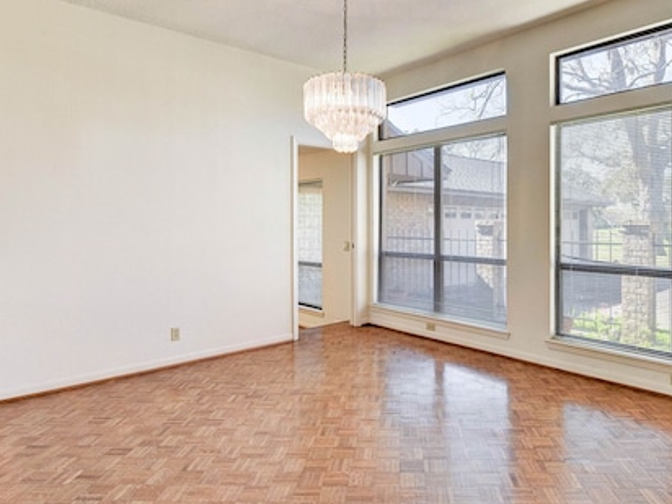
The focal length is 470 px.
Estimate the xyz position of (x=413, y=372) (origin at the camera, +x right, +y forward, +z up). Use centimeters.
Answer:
(72, 420, -108)

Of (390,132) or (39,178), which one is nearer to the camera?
(39,178)

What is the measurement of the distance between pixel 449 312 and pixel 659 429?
259cm

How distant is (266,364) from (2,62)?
3.23m

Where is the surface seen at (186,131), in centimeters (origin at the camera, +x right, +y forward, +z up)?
(-141, 461, 117)

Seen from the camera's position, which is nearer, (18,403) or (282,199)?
(18,403)

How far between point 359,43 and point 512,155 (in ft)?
6.26

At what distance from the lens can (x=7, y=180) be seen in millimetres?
3813

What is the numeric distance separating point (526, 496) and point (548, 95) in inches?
132

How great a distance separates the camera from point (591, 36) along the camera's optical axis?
3.68 metres

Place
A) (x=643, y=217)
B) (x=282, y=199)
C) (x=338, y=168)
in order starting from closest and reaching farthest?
(x=643, y=217) < (x=282, y=199) < (x=338, y=168)

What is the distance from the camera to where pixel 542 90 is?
408cm

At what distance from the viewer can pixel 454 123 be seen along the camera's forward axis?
5.03m

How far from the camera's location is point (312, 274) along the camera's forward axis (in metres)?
7.32

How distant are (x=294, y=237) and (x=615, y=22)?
3719mm

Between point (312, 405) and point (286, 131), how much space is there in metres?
3.08

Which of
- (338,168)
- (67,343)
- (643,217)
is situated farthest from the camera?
(338,168)

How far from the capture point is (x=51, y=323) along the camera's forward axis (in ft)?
13.3

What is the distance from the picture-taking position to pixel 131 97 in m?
4.30

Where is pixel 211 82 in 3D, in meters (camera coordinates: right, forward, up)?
(-1.22, 4.74, 1.70)

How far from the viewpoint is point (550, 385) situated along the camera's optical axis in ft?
12.2

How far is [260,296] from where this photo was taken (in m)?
5.20
